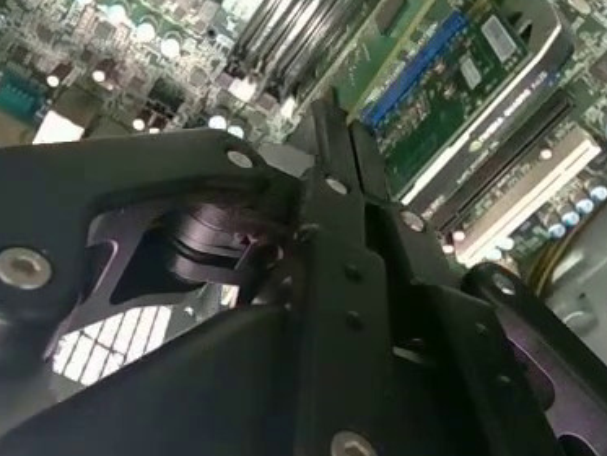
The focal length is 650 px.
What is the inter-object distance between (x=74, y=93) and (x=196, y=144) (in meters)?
0.200

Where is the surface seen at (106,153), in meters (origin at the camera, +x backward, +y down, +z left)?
(-0.099, -0.012, 0.030)

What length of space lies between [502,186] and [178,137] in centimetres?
23.6

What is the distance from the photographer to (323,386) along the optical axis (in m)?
0.074

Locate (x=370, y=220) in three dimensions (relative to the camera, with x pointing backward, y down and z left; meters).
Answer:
(-0.138, -0.002, -0.014)

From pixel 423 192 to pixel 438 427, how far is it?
15.9cm

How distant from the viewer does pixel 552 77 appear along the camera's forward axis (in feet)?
0.692

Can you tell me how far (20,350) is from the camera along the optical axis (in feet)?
0.233

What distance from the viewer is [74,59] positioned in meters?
0.287

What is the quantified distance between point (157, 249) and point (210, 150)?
0.066 ft

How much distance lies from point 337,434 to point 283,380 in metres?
0.011

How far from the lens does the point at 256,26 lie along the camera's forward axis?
27.2 cm

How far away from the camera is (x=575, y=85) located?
28.5cm

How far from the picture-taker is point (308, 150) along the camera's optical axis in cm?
15.5

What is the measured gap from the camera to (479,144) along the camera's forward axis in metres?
0.226

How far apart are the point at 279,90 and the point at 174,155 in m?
0.181

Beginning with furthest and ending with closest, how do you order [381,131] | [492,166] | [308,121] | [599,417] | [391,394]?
[492,166]
[381,131]
[308,121]
[599,417]
[391,394]

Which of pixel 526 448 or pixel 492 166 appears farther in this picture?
pixel 492 166

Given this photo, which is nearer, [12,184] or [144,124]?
[12,184]

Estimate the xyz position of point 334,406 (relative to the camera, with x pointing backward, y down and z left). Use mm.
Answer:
(-72, 19, -3)

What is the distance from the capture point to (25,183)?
0.278ft

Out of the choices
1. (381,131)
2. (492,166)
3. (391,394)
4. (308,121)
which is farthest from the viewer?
(492,166)
